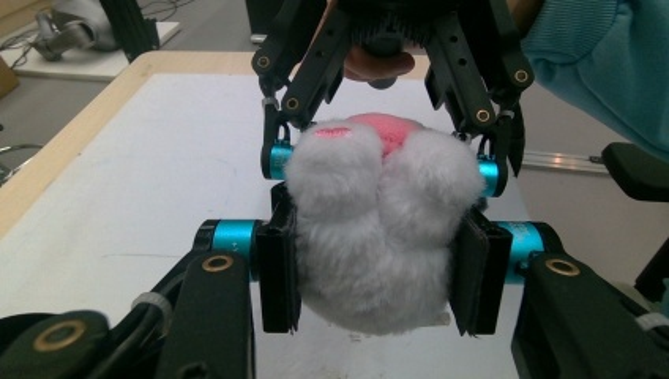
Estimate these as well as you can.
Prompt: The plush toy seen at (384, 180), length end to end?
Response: 5.8 cm

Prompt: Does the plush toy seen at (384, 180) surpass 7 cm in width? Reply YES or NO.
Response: NO

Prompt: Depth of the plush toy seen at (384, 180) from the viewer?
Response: 8.2 cm

